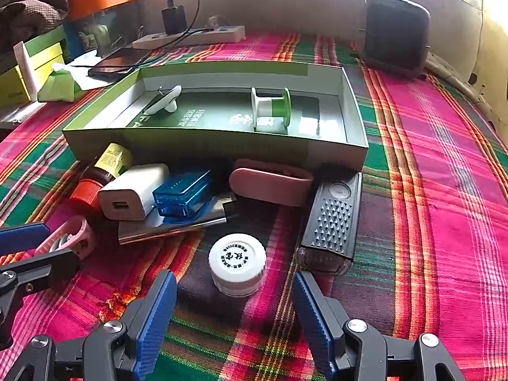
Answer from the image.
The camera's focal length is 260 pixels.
**In the camera view, does sliding the white jar toward the black remote mean moving it right or left?**
right

**Which arrow key, left or right, moves a cursor on this image from the white jar toward the black remote?**
right

